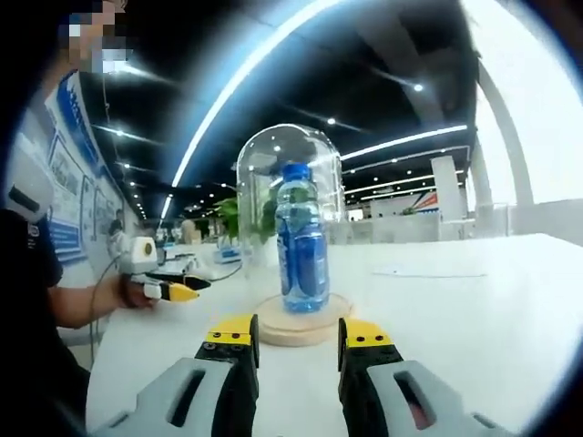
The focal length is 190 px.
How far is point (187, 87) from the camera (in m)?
1.81
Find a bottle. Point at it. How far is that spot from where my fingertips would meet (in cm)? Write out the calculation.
Where the fingertips would meet: pixel (314, 302), depth ≈ 12.8 cm
Bottle: pixel (302, 249), depth ≈ 24.5 cm
Forward = object depth - fingertip depth = 24.5 - 12.8 = 11.7 cm
Right of the fingertips ≈ -0.6 cm
Down from the fingertips ≈ -2.2 cm
Distance = √(forward² + right² + down²) = √(11.7² + (-0.6)² + (-2.2)²) = 11.9 cm
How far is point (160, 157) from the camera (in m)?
3.26
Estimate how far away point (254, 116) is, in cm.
282.8
